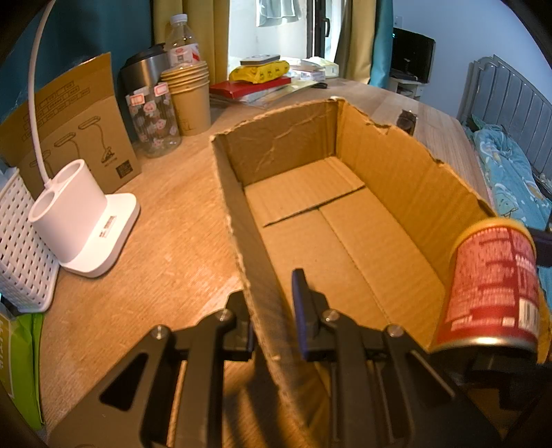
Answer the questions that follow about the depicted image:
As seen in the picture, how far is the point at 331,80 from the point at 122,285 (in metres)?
0.72

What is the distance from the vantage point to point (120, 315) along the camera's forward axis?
11.9cm

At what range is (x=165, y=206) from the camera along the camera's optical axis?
197 mm

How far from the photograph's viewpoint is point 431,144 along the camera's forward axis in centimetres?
28.1

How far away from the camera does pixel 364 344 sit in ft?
0.21

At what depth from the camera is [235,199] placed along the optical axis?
136mm

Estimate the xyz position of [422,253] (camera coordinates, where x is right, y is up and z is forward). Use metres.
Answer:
(0.115, -0.024, 0.134)

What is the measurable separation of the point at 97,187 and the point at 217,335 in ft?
0.71

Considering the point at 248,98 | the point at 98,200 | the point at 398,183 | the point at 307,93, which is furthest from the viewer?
the point at 307,93

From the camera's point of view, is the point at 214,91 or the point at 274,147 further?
the point at 214,91

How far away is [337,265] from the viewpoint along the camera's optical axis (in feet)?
0.47

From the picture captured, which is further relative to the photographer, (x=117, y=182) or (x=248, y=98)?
(x=248, y=98)

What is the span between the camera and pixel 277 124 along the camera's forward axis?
0.17 m

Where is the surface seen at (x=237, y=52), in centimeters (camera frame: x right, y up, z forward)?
(-41.8, 192.8, 179.8)

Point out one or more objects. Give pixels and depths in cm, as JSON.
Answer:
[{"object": "cardboard box", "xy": [345, 214], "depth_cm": 16.8}]

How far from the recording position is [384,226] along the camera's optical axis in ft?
0.51

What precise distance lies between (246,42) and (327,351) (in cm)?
276.6

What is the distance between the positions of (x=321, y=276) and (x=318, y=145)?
128mm
